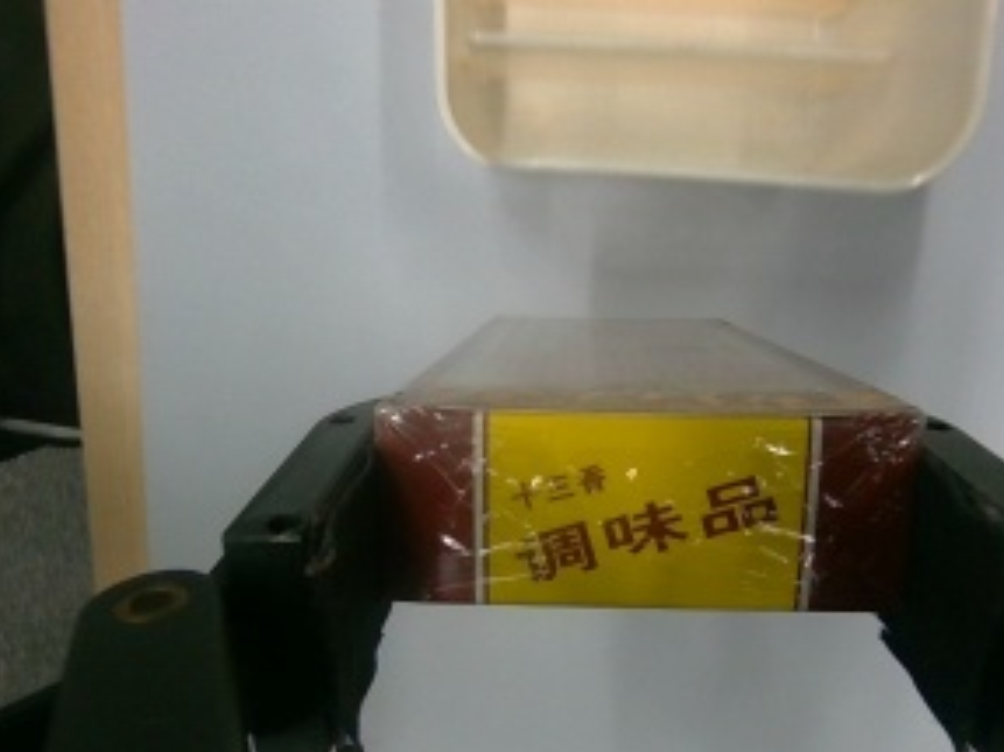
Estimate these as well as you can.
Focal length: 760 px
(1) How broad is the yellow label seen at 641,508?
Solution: 19 mm
